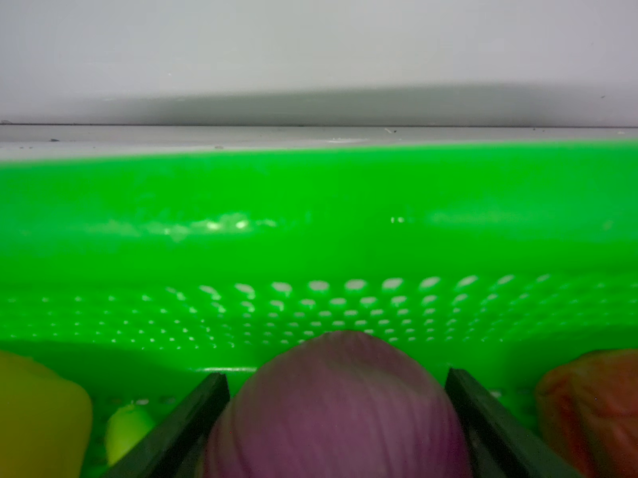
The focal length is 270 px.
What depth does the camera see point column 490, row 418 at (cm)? 7.0 cm
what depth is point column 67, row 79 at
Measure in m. 0.153 m
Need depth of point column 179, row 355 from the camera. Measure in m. 0.111 m
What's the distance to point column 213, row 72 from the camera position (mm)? 143 mm
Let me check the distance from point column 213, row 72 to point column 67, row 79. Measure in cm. 8.3 cm
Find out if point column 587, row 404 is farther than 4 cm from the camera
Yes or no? Yes
